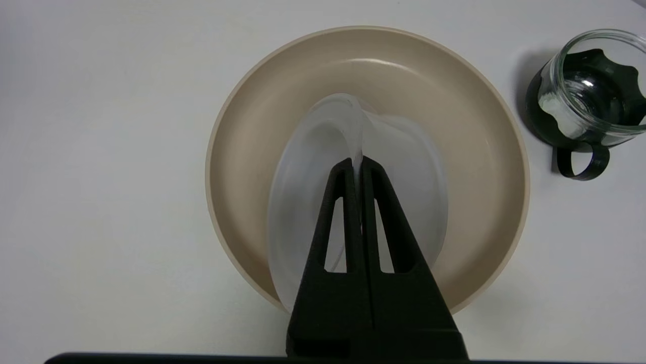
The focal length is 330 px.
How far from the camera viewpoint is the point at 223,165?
0.233 meters

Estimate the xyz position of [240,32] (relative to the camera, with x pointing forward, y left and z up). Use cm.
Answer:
(30.0, 7.8, 14.1)

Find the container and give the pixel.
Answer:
[313, 167]

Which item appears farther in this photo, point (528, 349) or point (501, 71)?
point (501, 71)

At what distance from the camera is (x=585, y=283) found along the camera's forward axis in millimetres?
243

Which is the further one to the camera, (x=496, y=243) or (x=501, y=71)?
(x=501, y=71)

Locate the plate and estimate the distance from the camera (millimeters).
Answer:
[454, 111], 270 millimeters

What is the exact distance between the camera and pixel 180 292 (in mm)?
232

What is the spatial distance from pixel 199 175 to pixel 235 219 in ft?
0.184

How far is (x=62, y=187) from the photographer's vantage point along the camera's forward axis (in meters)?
0.241

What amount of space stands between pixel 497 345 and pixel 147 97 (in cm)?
32.5

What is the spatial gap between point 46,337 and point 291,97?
237 millimetres

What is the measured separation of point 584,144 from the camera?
0.246 metres

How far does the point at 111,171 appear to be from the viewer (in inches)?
9.75

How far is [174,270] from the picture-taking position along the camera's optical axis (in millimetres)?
236

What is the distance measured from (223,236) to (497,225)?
189 millimetres

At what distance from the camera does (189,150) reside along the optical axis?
26.3 centimetres

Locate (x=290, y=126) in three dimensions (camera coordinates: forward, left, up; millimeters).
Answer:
(264, 28, 48)

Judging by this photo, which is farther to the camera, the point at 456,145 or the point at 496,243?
the point at 456,145
